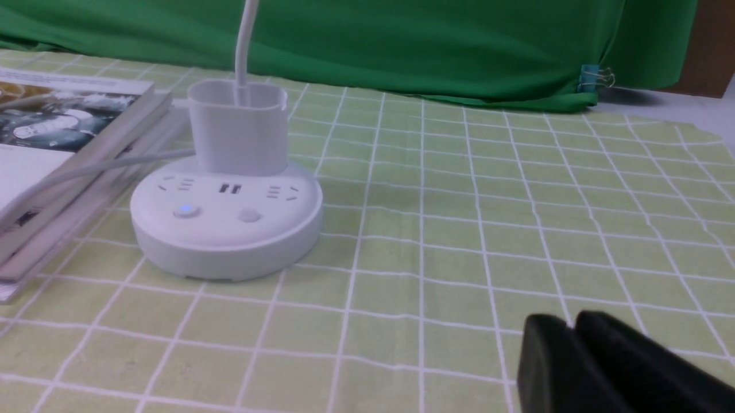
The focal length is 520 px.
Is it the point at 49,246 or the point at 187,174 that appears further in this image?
the point at 187,174

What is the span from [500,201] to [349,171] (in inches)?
5.41

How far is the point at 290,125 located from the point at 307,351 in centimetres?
29.8

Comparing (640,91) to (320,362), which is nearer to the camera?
(320,362)

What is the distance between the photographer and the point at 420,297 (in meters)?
0.349

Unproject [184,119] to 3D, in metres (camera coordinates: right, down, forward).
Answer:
(-0.198, -0.099, 0.534)

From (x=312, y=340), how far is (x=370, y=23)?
1.406 feet

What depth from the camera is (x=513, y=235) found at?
16.26 inches

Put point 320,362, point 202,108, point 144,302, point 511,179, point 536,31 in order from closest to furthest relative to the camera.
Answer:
point 320,362 → point 144,302 → point 202,108 → point 511,179 → point 536,31

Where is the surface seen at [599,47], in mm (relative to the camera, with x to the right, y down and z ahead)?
(256, -195, 606)

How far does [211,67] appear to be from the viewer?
65.4cm

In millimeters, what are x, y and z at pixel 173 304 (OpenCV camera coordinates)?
(-128, 55, 327)

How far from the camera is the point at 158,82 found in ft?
2.017

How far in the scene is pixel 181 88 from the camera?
60.8 centimetres

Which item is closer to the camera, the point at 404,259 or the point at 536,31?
the point at 404,259

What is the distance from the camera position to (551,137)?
56.6 centimetres

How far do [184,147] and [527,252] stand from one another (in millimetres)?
328

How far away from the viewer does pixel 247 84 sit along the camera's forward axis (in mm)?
362

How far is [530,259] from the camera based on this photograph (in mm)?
389

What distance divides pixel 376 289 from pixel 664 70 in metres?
0.522

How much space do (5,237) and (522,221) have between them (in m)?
0.367

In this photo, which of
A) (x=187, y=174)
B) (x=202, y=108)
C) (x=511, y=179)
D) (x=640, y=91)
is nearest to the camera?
(x=202, y=108)

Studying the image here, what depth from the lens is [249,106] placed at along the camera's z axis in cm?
36.0
